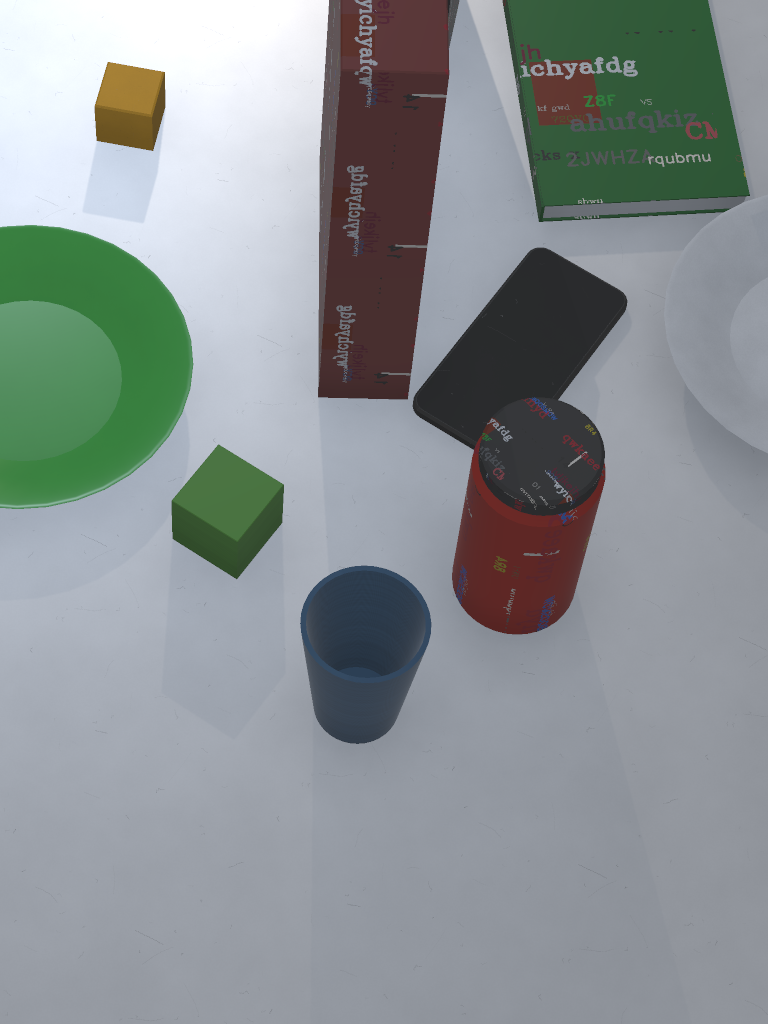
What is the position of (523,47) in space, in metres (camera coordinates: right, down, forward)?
(0.089, -0.296, 1.609)

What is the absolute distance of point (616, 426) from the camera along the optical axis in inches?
58.83

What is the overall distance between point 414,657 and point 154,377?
27.8 centimetres

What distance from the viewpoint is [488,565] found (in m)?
1.360

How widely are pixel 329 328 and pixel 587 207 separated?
0.728ft

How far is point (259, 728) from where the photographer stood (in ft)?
4.547

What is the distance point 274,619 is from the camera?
141.9 centimetres

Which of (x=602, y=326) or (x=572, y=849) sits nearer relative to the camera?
(x=572, y=849)

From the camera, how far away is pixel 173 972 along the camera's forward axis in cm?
131.5

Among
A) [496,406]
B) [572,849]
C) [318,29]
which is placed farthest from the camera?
[318,29]

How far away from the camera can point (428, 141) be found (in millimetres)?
1277

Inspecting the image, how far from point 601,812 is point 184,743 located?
0.231 metres

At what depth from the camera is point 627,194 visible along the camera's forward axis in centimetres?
155.7

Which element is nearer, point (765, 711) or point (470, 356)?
point (765, 711)

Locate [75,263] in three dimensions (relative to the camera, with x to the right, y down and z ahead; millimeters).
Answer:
(-185, -149, 1510)

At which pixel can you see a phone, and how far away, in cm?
(521, 344), 150.9 cm

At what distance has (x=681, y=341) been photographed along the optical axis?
4.926ft

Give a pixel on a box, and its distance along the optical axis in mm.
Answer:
(377, 188), 1311 mm

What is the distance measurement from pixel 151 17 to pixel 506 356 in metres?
0.339
